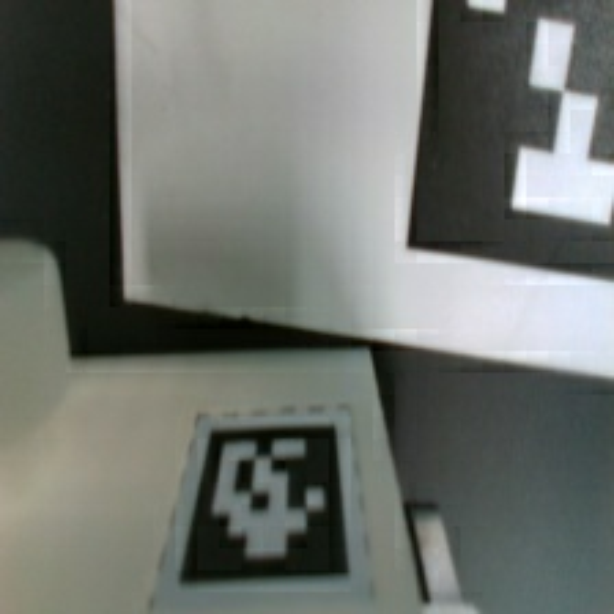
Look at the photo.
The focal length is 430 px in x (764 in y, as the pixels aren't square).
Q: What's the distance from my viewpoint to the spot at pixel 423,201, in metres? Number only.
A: 0.082
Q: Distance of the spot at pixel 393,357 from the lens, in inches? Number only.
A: 3.5
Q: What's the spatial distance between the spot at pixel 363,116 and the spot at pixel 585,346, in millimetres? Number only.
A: 53
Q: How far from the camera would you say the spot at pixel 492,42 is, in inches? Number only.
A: 3.0
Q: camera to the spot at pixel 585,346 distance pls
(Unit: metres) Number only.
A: 0.088
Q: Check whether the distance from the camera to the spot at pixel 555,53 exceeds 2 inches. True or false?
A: true
